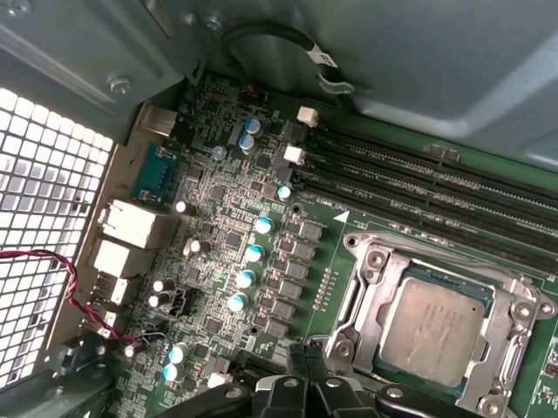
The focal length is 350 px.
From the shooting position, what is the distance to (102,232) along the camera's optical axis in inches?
6.43

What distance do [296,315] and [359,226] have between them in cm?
5.6

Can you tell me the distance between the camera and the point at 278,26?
12.7 cm

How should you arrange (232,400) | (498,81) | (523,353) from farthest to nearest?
(523,353), (498,81), (232,400)

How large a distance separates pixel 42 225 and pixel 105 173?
0.117 feet

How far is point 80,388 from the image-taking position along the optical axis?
0.171 m

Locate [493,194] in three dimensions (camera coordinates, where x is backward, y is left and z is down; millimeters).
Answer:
(-166, -104, -9)

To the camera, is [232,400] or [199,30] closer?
[232,400]

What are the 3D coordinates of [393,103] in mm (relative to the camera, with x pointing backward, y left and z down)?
(-165, -55, -53)

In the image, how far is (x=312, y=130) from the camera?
169 millimetres

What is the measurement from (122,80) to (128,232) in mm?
70

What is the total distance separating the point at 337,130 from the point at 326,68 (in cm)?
3.5

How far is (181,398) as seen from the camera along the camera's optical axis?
181 millimetres

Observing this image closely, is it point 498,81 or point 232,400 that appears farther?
point 498,81

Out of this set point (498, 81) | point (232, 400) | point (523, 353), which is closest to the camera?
point (232, 400)

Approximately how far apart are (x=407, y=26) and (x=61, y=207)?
5.69 inches

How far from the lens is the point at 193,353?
0.595ft

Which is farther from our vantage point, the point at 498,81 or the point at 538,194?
the point at 538,194

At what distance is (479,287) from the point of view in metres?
0.161

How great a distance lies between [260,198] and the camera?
0.599 feet

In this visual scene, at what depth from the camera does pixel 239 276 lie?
0.173 metres

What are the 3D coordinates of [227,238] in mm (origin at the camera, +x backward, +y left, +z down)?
(-182, 26, 13)

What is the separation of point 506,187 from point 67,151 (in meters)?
0.195
